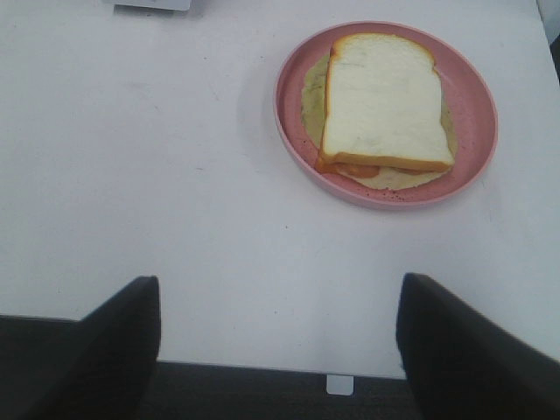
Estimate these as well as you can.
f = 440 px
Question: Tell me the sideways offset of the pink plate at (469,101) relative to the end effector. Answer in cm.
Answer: right 19.3

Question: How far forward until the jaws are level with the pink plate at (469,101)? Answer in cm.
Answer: 33.0

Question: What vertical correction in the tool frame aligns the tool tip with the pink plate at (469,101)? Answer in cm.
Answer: up 0.3

